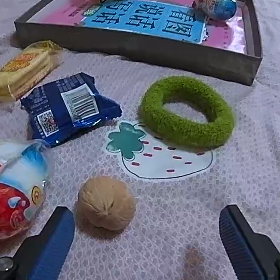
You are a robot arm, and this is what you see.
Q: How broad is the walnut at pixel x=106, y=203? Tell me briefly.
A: That'd be about 3.2 cm.
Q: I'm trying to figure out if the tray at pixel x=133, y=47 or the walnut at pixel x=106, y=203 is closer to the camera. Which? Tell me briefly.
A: The walnut is closer to the camera.
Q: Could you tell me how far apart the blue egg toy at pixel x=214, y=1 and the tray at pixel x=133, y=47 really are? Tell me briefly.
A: Best guess: 15.3 cm.
